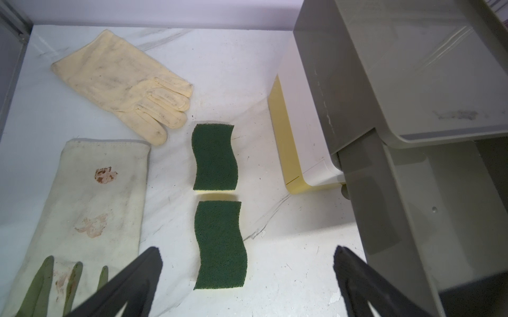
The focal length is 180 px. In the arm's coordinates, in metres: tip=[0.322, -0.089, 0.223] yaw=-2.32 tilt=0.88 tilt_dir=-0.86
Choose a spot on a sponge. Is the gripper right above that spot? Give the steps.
Sponge: at (223, 253)
Going straight down, the gripper lands at: (232, 244)
Gap right in the image ≈ -0.013 m
Gap up in the image ≈ -0.012 m
Image right, in the arm's axes = (cos(yaw), sin(yaw)) = (cos(-2.32), sin(-2.32)) = (-0.681, -0.732)
Image up, in the arm's axes = (-sin(yaw), cos(yaw)) = (0.732, -0.681)
Move = gap right × image right + gap up × image up = -0.013 × (-0.681, -0.732) + (-0.012) × (0.732, -0.681) = (0.000, 0.018) m
Goal = tip + move = (0.322, -0.089) + (0.000, 0.018) = (0.322, -0.071) m
Distance to move = √(0.000² + 0.018²) = 0.018 m
Lined up (within 0.02 m)? 0.018 < 0.02, so yes
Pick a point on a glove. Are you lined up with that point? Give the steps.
Glove: at (108, 70)
Going straight down, the gripper lands at: (232, 244)
Gap right in the image ≈ -0.251 m
Gap up in the image ≈ 0.286 m
Image right, in the arm's axes = (cos(yaw), sin(yaw)) = (cos(-2.32), sin(-2.32)) = (-0.681, -0.732)
Image up, in the arm's axes = (-sin(yaw), cos(yaw)) = (0.732, -0.681)
Move = gap right × image right + gap up × image up = -0.251 × (-0.681, -0.732) + 0.286 × (0.732, -0.681) = (0.380, -0.011) m
Goal = tip + move = (0.322, -0.089) + (0.380, -0.011) = (0.702, -0.100) m
Distance to move = √(0.380² + (-0.011)²) = 0.380 m
Lined up (within 0.02 m)? 0.380 ≥ 0.02, so no
